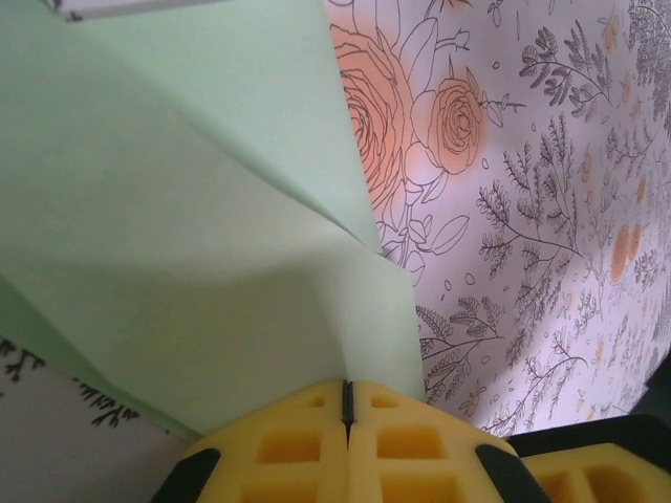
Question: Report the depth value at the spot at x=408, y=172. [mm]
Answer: 103 mm.

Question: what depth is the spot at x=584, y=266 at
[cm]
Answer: 21.9 cm.

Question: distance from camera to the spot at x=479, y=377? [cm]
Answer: 14.9 cm.

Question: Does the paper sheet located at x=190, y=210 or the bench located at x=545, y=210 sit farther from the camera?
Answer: The bench.

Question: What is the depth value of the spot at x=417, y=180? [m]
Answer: 0.106 m.

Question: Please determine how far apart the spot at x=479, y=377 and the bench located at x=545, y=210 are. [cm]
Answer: 7.5 cm.

